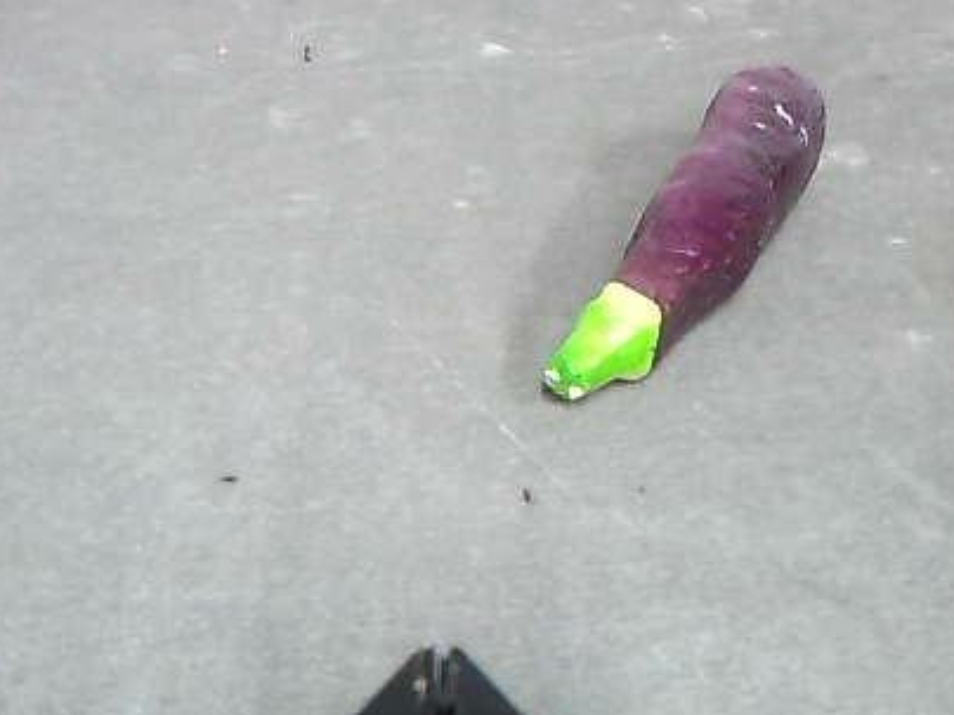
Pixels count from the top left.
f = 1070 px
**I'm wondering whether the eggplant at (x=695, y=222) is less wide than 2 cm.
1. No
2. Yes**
1

